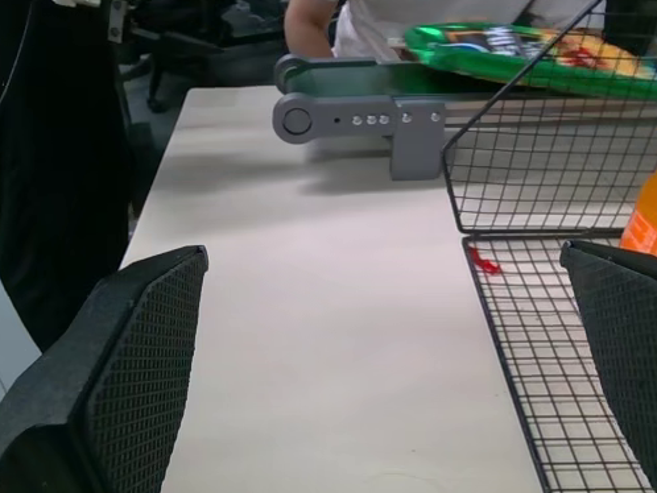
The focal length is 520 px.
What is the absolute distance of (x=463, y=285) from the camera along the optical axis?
1.143ft

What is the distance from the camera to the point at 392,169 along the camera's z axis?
44.8 centimetres

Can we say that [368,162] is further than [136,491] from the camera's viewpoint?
Yes

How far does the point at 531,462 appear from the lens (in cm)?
24.9

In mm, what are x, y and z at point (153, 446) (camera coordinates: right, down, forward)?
(-24, 28, 73)

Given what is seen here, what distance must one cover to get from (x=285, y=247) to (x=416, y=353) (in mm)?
132

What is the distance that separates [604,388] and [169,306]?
0.073 meters

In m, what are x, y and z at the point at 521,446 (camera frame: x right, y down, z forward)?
(0.095, 0.098, 0.255)

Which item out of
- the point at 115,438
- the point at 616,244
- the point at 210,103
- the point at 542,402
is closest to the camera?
the point at 115,438

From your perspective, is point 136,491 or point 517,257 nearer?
point 136,491

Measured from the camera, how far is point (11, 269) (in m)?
0.845

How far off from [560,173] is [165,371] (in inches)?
18.06

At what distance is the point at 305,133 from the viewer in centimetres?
42.0

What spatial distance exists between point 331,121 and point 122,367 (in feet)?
1.216

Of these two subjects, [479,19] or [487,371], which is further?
[479,19]

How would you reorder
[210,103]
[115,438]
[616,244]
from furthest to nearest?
[210,103], [616,244], [115,438]

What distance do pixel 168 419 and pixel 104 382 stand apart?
0.019m

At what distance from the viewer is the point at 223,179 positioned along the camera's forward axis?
0.465 meters

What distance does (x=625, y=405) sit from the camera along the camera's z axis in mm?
81

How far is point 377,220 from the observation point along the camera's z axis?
0.410 metres

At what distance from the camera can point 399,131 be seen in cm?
42.7

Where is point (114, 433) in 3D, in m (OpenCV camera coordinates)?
(-0.026, 0.023, 0.063)

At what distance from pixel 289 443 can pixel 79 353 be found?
0.212m
